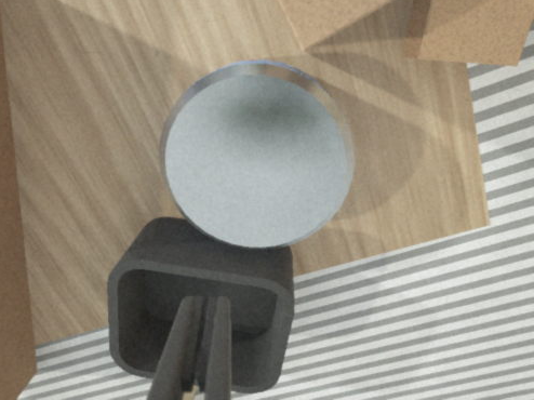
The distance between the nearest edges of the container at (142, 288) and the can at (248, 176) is 0.6 cm.
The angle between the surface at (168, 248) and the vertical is 0 deg.
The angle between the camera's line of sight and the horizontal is 66 deg.
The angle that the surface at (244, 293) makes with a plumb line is 90 deg.
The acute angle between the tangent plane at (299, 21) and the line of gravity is 90 deg.
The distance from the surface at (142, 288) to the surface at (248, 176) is 10.8 cm.
